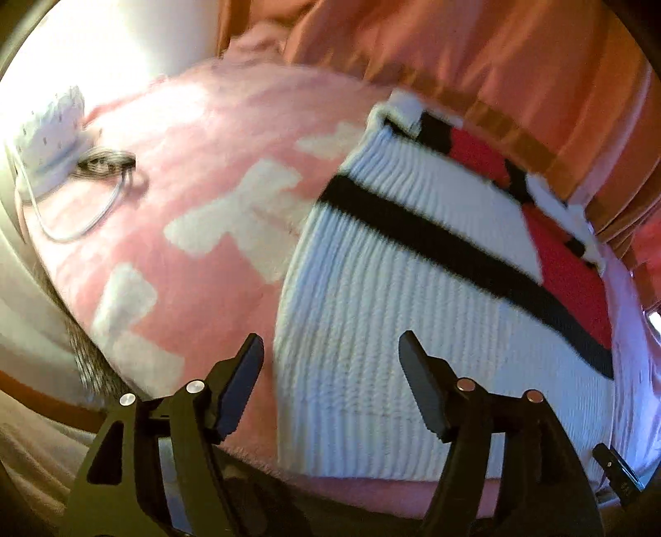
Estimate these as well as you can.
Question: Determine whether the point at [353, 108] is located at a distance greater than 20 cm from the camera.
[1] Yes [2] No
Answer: 1

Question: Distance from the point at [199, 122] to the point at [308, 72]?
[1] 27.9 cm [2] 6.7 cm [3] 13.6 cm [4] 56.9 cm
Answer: 1

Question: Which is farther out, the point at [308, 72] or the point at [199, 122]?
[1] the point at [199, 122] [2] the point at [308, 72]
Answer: 2

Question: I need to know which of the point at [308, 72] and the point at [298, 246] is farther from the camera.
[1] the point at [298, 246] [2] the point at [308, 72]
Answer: 2

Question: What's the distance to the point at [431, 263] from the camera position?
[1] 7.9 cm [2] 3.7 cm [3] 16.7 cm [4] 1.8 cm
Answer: 3

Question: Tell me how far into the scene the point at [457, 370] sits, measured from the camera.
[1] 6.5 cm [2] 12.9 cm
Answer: 2

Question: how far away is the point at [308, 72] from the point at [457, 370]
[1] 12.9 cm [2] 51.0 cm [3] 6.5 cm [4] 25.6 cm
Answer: 2

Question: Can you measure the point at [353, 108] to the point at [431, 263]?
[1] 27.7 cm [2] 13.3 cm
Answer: 1

